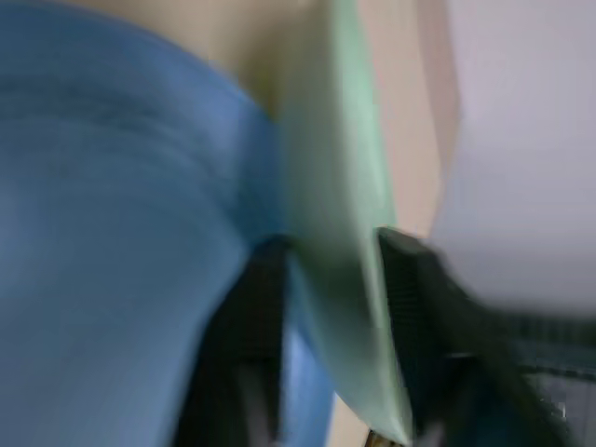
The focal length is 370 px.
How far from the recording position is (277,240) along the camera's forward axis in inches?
3.31

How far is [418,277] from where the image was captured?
0.072 m

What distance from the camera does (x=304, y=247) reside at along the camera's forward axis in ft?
0.305

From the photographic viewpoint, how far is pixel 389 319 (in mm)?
81

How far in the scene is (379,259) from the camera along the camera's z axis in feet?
0.281

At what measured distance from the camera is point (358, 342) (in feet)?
0.293

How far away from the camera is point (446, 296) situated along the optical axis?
67 mm

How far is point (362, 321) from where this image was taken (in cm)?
8.8

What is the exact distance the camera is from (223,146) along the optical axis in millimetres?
135
